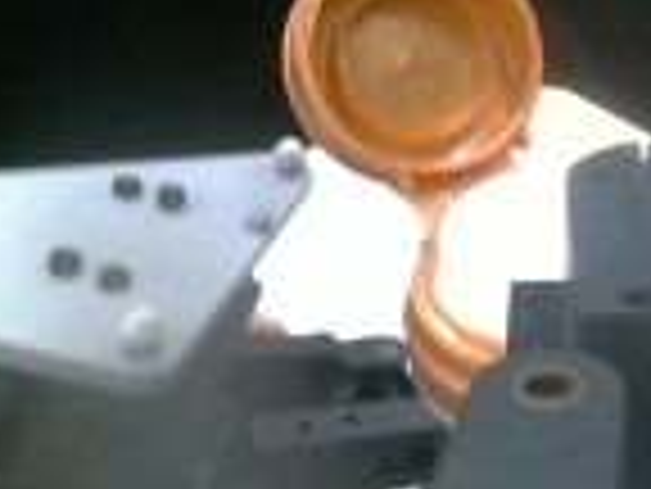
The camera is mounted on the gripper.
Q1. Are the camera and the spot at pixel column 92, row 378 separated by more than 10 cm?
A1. yes

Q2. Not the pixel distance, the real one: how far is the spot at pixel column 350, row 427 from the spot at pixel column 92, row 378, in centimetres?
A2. ~8.3 cm

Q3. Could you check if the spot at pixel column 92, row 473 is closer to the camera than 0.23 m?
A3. yes

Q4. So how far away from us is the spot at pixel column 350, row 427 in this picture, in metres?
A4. ~0.211 m

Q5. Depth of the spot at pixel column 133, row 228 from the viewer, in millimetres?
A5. ~156 mm

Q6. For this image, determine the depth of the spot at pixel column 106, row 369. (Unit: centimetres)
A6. ~13.7 cm

